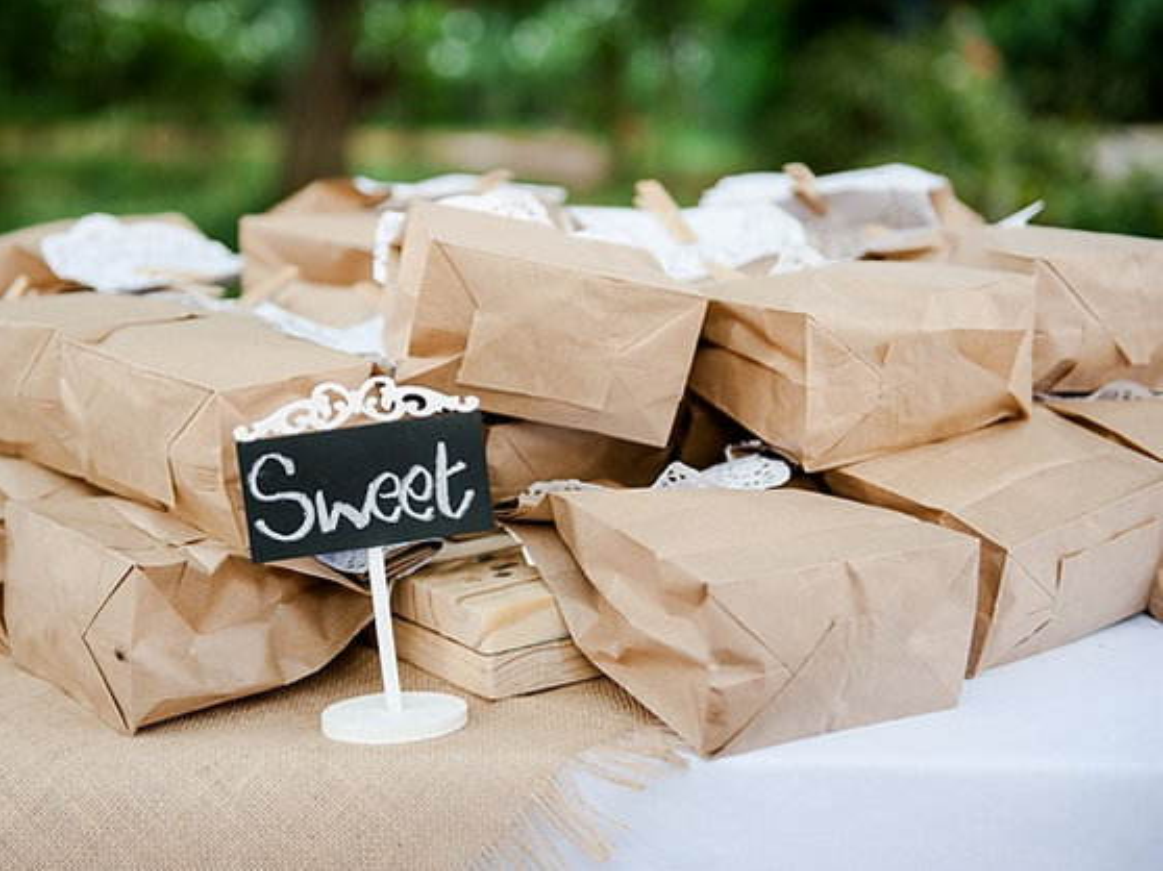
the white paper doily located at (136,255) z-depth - 1.22 m
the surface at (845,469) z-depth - 0.97 m
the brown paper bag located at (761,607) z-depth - 0.85 m
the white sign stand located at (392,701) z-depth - 0.91 m
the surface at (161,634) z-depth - 0.90 m
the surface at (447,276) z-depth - 0.93 m
